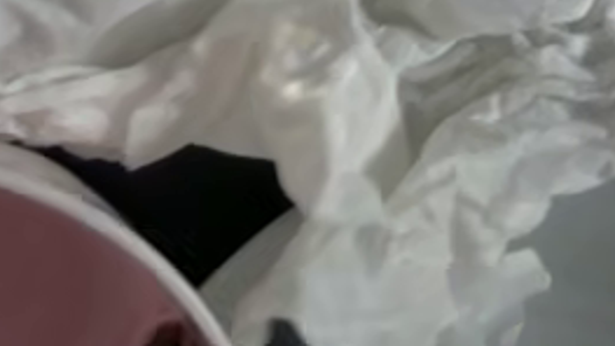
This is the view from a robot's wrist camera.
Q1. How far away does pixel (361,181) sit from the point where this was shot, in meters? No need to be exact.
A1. 0.11

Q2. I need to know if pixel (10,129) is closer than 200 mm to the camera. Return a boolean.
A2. True

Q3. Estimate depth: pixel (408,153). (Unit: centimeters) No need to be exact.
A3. 12

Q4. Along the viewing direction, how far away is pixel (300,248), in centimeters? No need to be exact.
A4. 12

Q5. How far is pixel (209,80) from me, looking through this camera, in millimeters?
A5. 109

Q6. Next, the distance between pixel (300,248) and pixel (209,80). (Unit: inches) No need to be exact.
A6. 1

